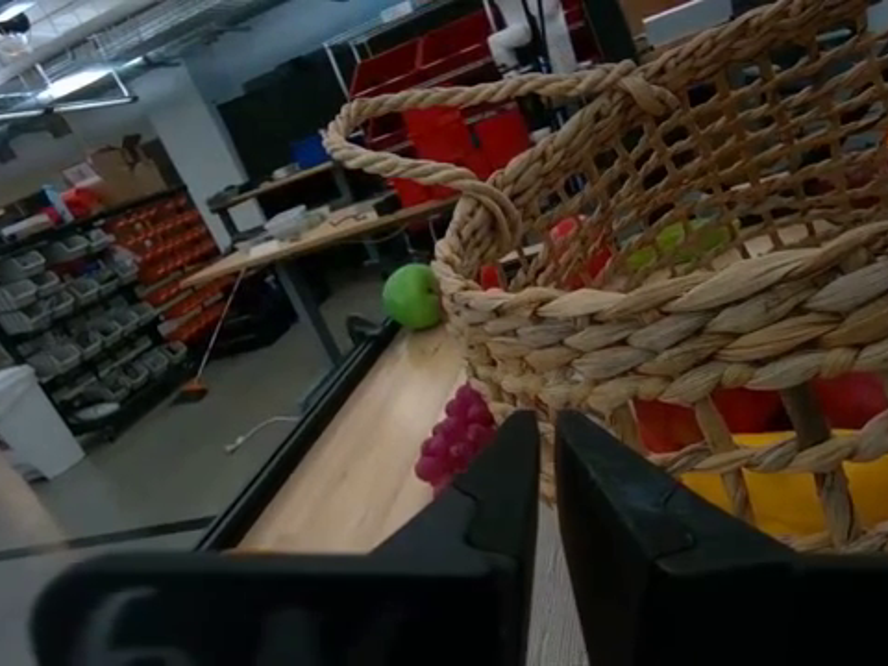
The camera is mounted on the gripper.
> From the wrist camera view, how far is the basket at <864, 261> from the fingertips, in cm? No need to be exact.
7
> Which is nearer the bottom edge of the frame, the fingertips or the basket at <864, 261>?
the fingertips
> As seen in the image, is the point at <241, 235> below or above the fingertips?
above
